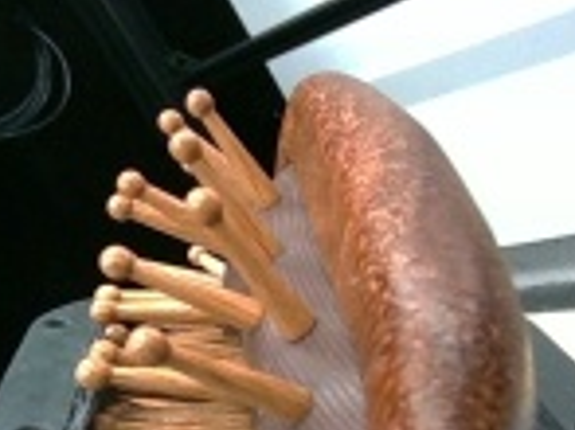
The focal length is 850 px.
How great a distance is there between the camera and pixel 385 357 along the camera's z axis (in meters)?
0.073

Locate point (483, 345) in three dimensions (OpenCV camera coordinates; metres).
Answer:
(0.016, 0.011, 0.071)

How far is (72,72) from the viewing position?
1.529 meters

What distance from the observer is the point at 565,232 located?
165.6 centimetres

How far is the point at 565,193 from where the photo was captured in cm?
160.5

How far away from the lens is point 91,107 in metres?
1.557

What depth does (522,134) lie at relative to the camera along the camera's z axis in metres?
1.574

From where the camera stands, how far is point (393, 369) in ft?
0.235

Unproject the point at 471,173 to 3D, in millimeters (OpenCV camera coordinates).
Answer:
(343, -72, 1672)

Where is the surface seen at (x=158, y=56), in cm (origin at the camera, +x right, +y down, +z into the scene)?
(-22.8, -27.2, 150.3)

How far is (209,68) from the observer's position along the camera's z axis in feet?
4.861

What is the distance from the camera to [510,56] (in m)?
1.500
